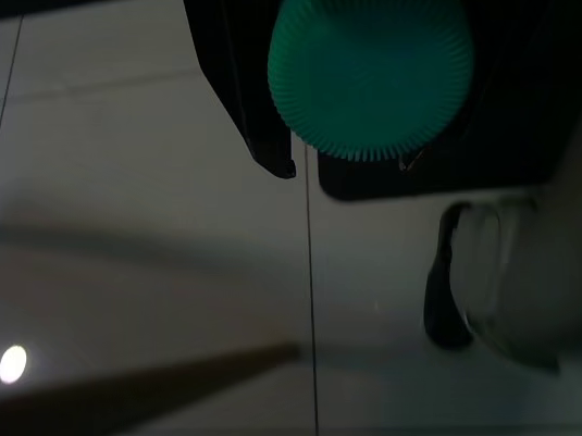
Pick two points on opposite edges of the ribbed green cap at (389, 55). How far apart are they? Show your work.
Physical size ~ 3.3 cm
Endpoints: (269, 55), (473, 55)
Size in pixels = 473 - 269 = 204 px
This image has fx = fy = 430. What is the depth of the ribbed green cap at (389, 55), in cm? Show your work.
Depth = focal length * physical size / size in pixels = 430 * 3.3 / 204 = 7.0 cm
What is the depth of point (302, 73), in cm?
7.1
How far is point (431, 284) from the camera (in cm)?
58.5
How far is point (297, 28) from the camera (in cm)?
6.7
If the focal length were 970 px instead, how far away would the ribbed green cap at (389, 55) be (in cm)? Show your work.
Depth = focal length * physical size / size in pixels = 970 * 3.3 / 204 = 15.7 cm
